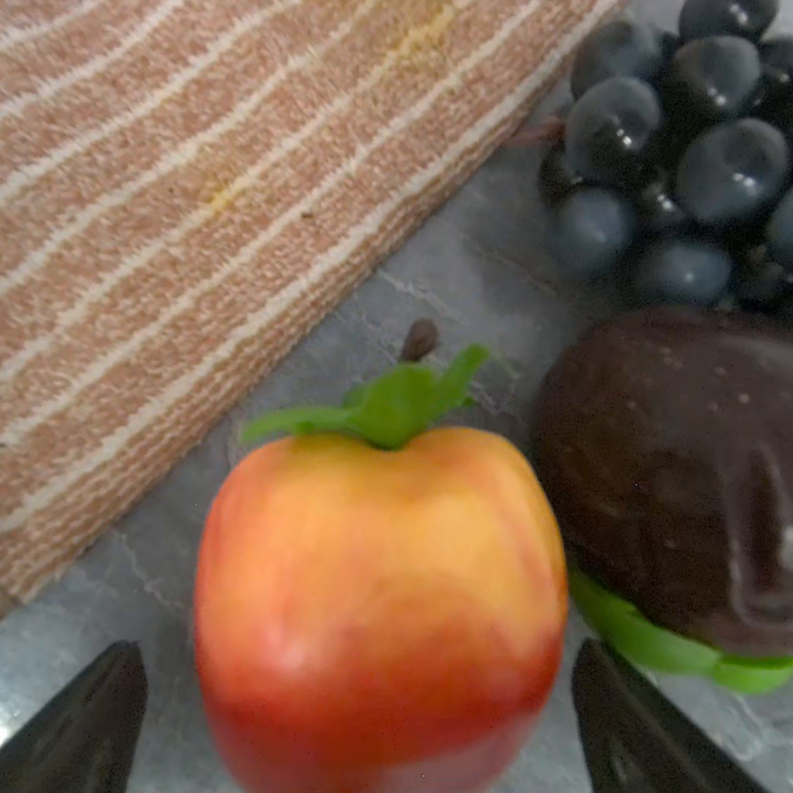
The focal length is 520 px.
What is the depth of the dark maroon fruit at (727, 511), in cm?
7.5
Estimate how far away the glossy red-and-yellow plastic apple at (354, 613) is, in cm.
7.1
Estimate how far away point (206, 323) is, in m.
0.104
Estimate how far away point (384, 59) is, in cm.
12.0
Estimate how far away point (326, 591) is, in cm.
6.3
